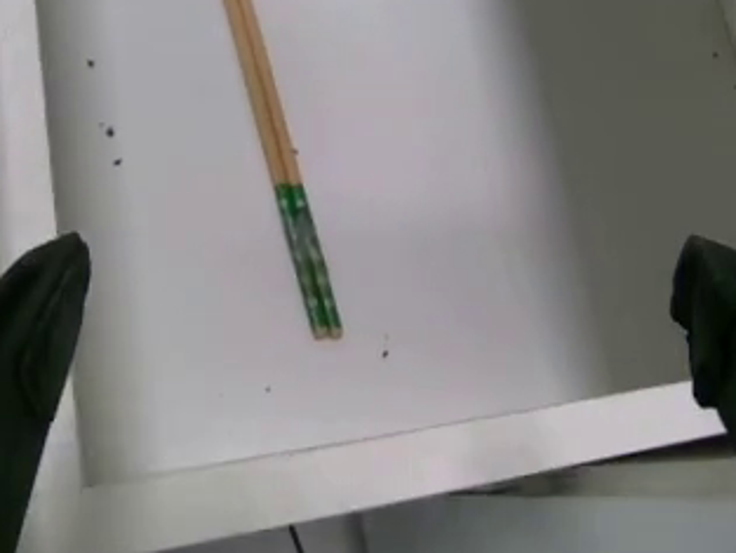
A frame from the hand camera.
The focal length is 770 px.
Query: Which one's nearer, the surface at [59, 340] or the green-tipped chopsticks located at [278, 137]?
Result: The surface at [59, 340]
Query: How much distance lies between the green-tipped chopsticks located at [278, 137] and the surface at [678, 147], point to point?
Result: Roughly 0.237m
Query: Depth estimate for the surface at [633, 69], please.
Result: Roughly 0.455m
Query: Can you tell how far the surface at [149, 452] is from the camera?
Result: Roughly 0.322m
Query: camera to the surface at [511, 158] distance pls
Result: Roughly 0.415m
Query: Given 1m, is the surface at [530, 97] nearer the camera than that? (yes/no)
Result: Yes
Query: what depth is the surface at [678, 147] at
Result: Roughly 0.451m
